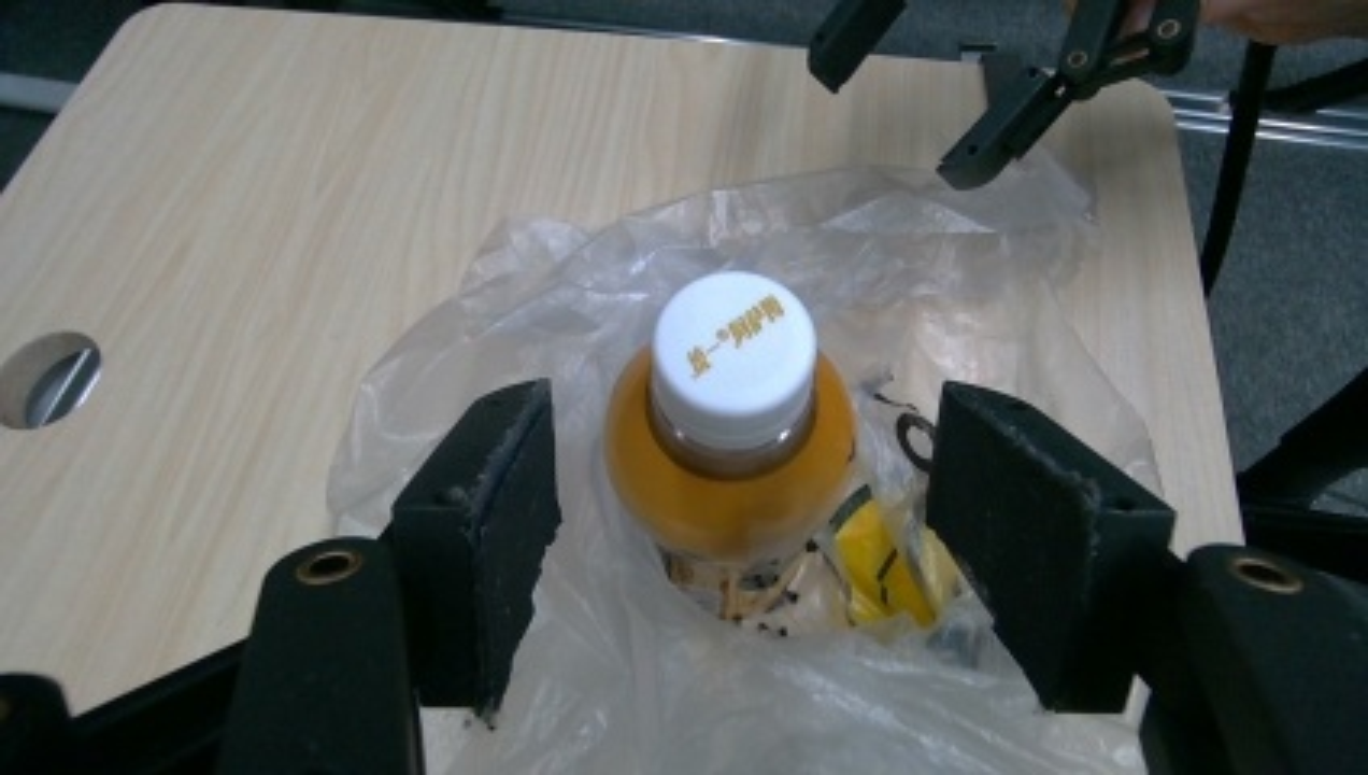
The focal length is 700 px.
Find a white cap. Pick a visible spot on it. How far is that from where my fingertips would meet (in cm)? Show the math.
Where the fingertips would meet: pixel (743, 434), depth ≈ 11.4 cm
White cap: pixel (734, 347), depth ≈ 12.5 cm
Ahead = object depth - fingertip depth = 12.5 - 11.4 = 1.1 cm
Right of the fingertips ≈ -0.1 cm
Down from the fingertips ≈ -1.5 cm
Distance = √(ahead² + right² + down²) = √(1.1² + (-0.1)² + (-1.5)²) = 1.9 cm
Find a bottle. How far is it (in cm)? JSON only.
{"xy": [727, 427], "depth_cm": 12.6}
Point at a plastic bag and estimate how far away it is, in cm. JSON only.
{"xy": [924, 266], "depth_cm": 29.7}
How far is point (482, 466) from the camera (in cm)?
7.7
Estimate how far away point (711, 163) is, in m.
0.354
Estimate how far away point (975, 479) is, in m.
0.090
